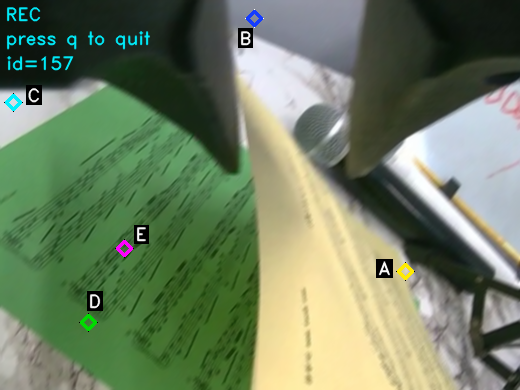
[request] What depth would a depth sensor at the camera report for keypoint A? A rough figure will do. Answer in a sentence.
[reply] The camera is 399 mm from keypoint A.
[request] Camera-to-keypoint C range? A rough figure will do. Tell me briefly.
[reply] Maybe 272 mm.
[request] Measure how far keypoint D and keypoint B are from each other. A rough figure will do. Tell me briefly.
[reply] 398 mm
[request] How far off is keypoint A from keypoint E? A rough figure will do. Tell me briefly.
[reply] approx 252 mm
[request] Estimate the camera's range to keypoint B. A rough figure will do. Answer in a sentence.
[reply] I'd say 517 mm.
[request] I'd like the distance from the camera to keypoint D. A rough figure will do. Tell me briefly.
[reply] Roughly 223 mm from the viewpoint.
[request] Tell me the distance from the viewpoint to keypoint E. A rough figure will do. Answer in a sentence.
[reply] Its depth is about 258 mm.
